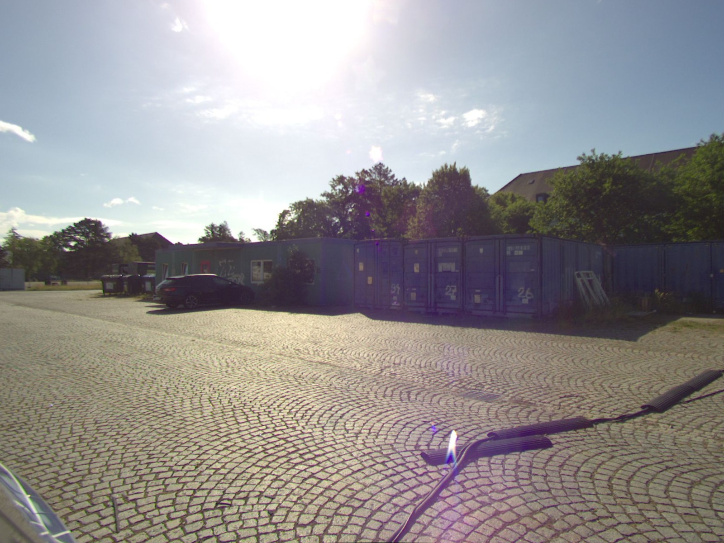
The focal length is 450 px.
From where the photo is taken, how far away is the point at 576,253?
1530 centimetres

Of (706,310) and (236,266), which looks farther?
(236,266)

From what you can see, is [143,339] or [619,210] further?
[619,210]

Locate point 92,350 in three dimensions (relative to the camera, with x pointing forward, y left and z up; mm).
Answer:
(10095, 5856, -1661)

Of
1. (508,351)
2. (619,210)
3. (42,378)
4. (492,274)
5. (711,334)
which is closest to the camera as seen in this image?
(42,378)

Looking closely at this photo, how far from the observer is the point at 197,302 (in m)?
19.7

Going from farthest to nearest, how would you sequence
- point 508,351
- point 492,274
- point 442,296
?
point 442,296
point 492,274
point 508,351

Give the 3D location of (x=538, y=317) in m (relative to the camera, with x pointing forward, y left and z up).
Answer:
(12.97, -5.17, -1.31)

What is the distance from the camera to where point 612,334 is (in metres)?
11.2

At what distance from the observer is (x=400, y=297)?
16.5m

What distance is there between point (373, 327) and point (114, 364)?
7.00 meters

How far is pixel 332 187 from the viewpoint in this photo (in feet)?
170

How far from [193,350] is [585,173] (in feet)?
99.7

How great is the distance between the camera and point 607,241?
30942 mm

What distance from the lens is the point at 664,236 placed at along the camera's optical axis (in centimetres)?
2666

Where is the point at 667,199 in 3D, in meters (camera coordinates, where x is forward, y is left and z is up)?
(26.31, -18.37, 4.22)

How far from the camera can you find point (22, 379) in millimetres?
7101

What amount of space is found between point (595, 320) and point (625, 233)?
24781 mm

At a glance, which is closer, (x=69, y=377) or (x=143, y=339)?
(x=69, y=377)

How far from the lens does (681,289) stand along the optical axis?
16.4 meters

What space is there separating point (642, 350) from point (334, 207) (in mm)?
43585

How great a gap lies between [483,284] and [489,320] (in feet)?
3.65

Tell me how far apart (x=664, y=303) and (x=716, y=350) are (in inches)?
326
